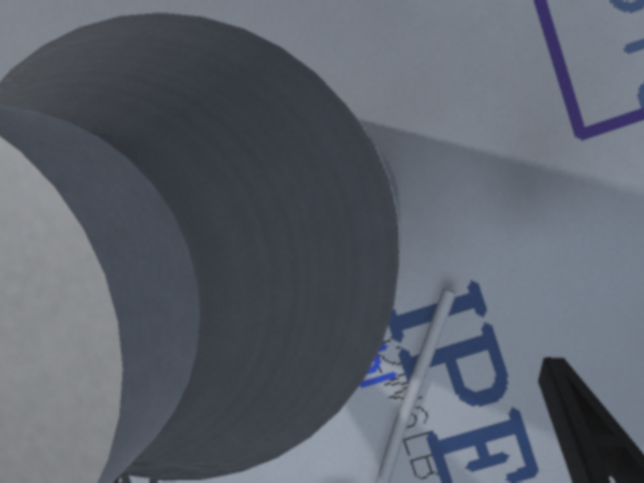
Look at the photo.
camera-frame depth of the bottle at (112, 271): 3.4 centimeters.
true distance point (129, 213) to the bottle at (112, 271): 0.6 centimeters.
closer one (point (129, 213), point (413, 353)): Point (129, 213).
